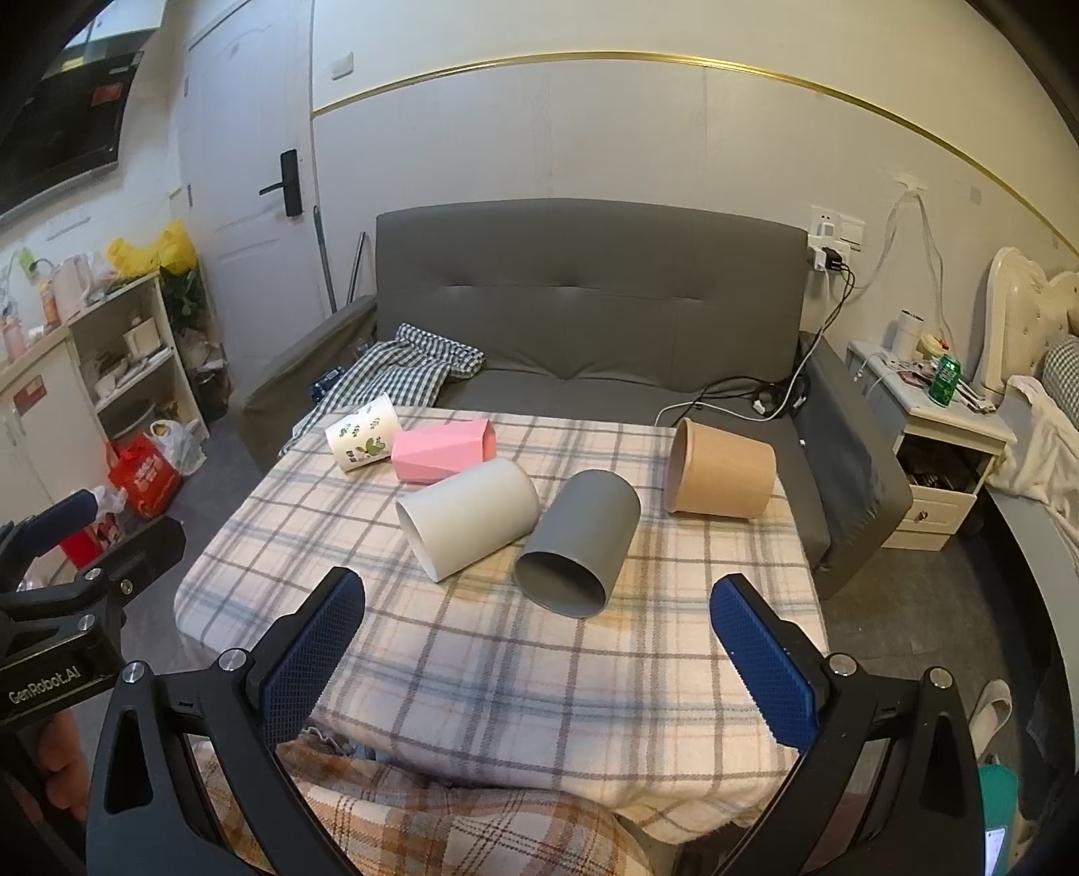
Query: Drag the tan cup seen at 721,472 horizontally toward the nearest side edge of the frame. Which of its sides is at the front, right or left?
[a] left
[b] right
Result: b
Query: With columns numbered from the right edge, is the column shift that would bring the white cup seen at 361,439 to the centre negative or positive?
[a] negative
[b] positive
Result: a
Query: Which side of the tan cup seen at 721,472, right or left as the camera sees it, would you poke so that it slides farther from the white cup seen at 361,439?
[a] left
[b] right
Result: a
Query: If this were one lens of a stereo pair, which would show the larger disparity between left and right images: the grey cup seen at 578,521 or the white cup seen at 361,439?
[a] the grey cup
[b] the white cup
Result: a
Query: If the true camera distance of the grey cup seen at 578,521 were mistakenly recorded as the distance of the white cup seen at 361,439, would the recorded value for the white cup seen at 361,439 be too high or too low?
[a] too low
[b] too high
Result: a
